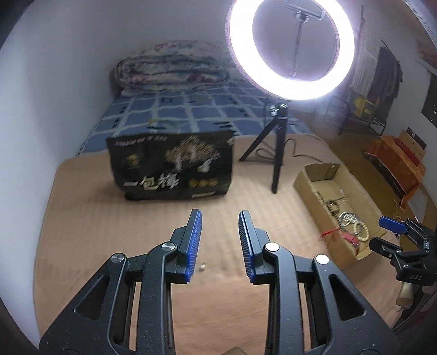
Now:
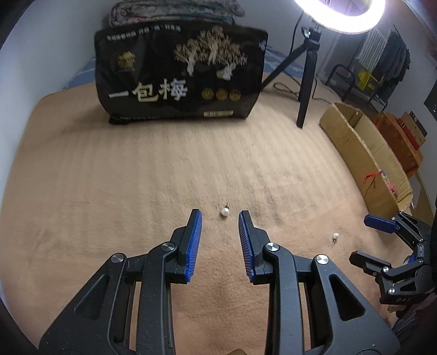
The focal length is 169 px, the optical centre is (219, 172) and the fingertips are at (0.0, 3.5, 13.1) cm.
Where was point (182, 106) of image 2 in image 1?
[176, 192]
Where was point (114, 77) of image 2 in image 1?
[125, 171]
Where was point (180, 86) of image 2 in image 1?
[172, 178]
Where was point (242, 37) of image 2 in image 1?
[213, 139]
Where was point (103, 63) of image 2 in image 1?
[115, 160]
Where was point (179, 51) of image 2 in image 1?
[168, 155]
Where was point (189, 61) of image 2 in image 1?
[176, 162]
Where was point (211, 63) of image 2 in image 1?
[192, 162]
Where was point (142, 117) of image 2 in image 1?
[148, 198]
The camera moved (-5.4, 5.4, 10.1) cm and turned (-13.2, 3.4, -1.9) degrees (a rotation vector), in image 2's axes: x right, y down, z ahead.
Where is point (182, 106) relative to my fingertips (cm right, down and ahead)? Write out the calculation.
In image 1: (176, 192)
Lens distortion: too large to triangulate
Depth: about 22.4 cm
Right of the camera: about -5.3 cm
Down from the camera: about -9.4 cm
Offset = (right, down, depth) - fingertips = (-5.3, -9.4, 22.4) - (0.0, 3.5, 13.1) = (-5.3, -12.9, 9.3) cm
Between the fingers? no
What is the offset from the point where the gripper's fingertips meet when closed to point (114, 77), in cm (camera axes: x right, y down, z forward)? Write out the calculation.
In image 1: (125, 171)
Lens distortion: too large to triangulate
Depth: about 16.4 cm
Right of the camera: about -13.8 cm
Down from the camera: about -12.5 cm
Offset = (right, down, depth) - fingertips = (-13.8, -12.5, 16.4) - (0.0, 3.5, 13.1) = (-13.8, -16.0, 3.3) cm
Between the fingers? no
